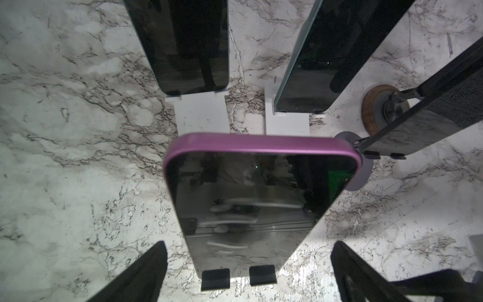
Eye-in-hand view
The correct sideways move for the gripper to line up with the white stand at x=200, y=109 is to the left.
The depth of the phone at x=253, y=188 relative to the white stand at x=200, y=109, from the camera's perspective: closer.
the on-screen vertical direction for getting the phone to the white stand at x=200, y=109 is up
